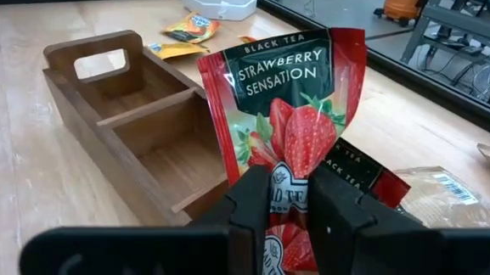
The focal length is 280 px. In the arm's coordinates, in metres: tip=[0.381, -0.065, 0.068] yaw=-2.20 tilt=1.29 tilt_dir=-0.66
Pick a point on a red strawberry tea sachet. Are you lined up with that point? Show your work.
Red strawberry tea sachet: pixel (287, 131)
Spot straight below the gripper: (284, 170)
Offset right in the picture ≈ -0.001 m
Offset up in the picture ≈ 0.000 m
Picture right, in the arm's axes = (cos(yaw), sin(yaw)) = (cos(-2.20), sin(-2.20)) = (-0.589, -0.808)
Picture up, in the arm's axes = (-sin(yaw), cos(yaw)) = (0.808, -0.589)
Move = offset right × picture right + offset up × picture up = -0.001 × (-0.589, -0.808) + 0.000 × (0.808, -0.589) = (0.001, 0.001) m
Goal = tip + move = (0.381, -0.065) + (0.001, 0.001) = (0.382, -0.064) m
Length of the move = √(0.001² + 0.001²) = 0.001 m
Lined up (within 0.02 m)? 0.001 < 0.02, so yes
